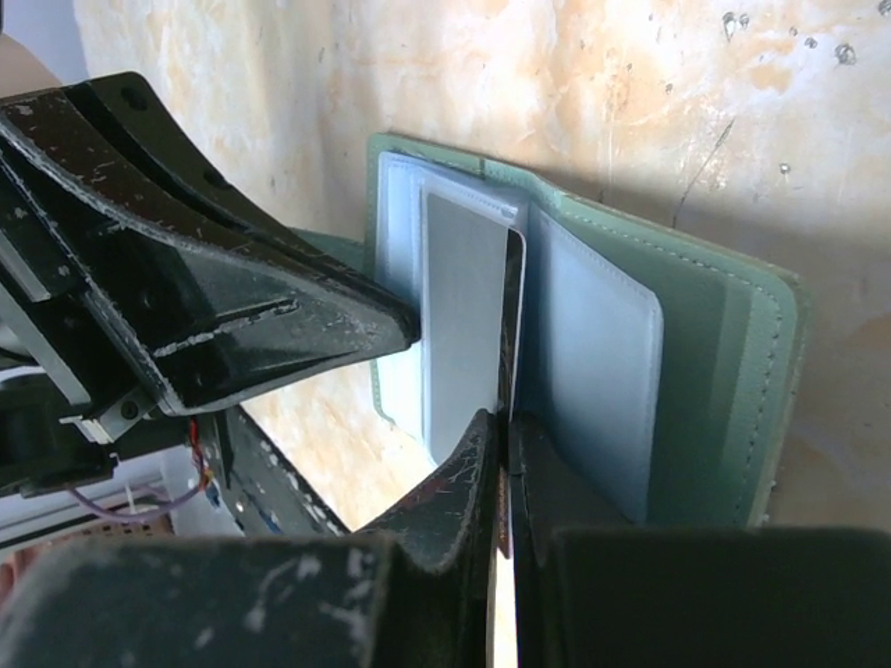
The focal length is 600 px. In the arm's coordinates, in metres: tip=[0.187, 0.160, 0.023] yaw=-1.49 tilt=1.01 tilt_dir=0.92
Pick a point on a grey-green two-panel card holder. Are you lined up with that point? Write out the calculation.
Grey-green two-panel card holder: at (716, 376)
Going straight down, the gripper lands at: (557, 405)
Error right in the picture: about 0.051 m
Error up in the picture: about 0.024 m
Picture right, in the arm's axes = (cos(yaw), sin(yaw)) = (cos(-1.49), sin(-1.49)) = (0.081, -0.997)
Picture up, in the arm's axes = (-sin(yaw), cos(yaw)) = (0.997, 0.081)
Move = error right * picture right + error up * picture up = 0.051 * (0.081, -0.997) + 0.024 * (0.997, 0.081) = (0.028, -0.049) m
New position = tip + move = (0.187, 0.160) + (0.028, -0.049) = (0.215, 0.111) m
Distance to move = sqrt(0.028^2 + (-0.049)^2) = 0.056 m
Lined up (within 0.02 m)? 0.056 >= 0.02, so no
